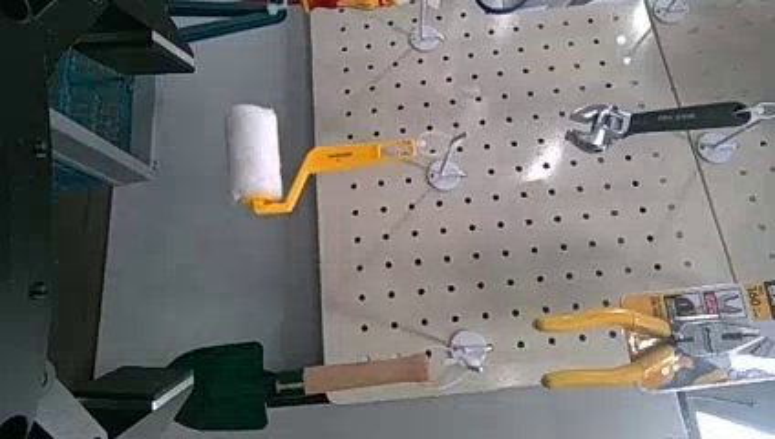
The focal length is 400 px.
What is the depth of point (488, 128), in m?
0.43
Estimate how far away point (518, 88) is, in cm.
43.8
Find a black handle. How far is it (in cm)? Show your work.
Position in the image: (708, 116)
Edge pixels: (632, 122), (743, 113)
Apparent span = √((743 - 632)² + (122 - 113)²) = 111 px
Physical span ≈ 9.3 cm
Distance from the camera = focal length · physical span / apparent span = 400 · 9.3 / 111 = 33.5 cm
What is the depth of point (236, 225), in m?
0.45
